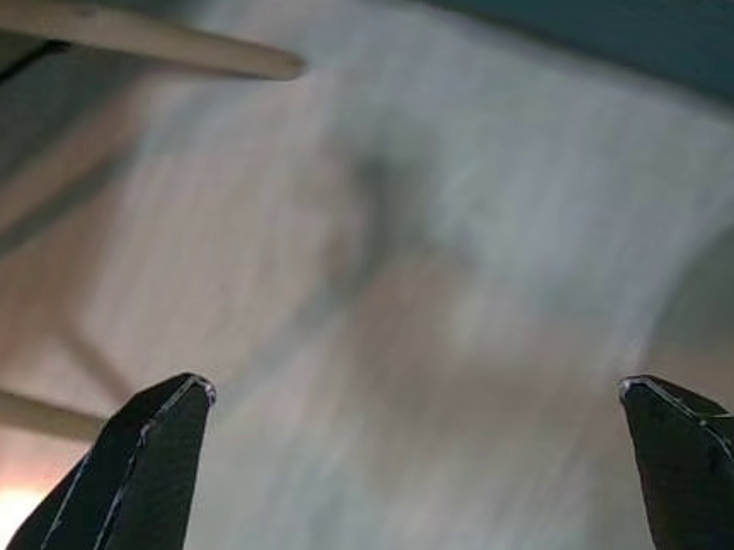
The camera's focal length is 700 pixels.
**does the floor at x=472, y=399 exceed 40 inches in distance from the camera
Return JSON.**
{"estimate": false}

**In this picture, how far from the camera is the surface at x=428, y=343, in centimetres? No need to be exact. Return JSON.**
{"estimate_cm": 55}

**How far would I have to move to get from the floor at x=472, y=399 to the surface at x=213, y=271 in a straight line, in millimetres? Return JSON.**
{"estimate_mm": 259}

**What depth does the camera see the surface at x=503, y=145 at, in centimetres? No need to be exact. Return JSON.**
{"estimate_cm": 55}

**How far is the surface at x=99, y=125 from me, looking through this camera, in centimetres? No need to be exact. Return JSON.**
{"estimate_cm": 71}

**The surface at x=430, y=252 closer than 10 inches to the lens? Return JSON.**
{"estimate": false}

